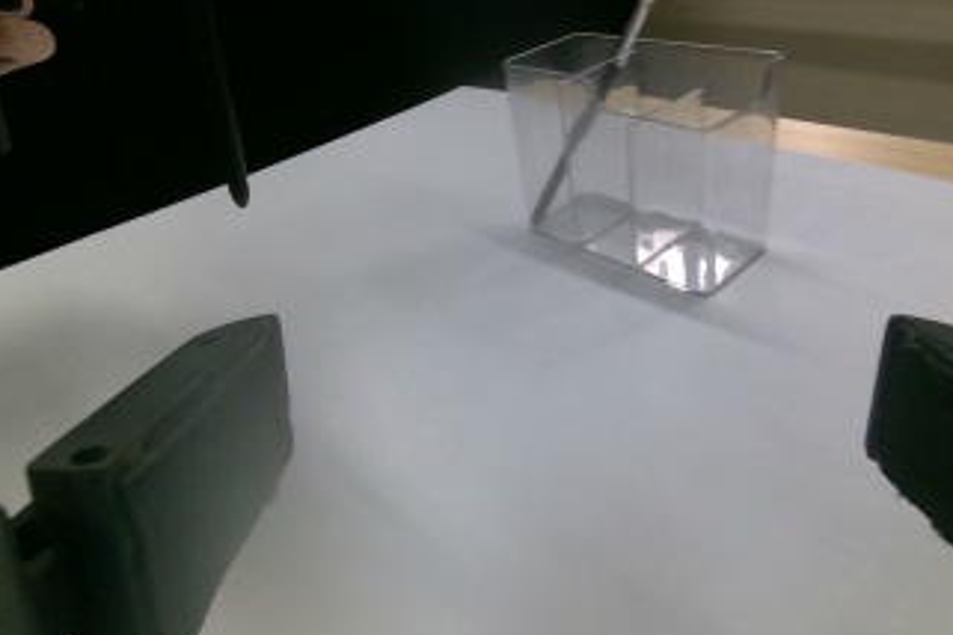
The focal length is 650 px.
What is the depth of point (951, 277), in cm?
29.4
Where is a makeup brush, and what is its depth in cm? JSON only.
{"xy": [577, 132], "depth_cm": 31.4}
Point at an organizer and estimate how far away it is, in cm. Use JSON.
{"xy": [645, 123], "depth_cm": 27.9}
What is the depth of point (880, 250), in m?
0.32
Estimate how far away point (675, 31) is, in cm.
158.6
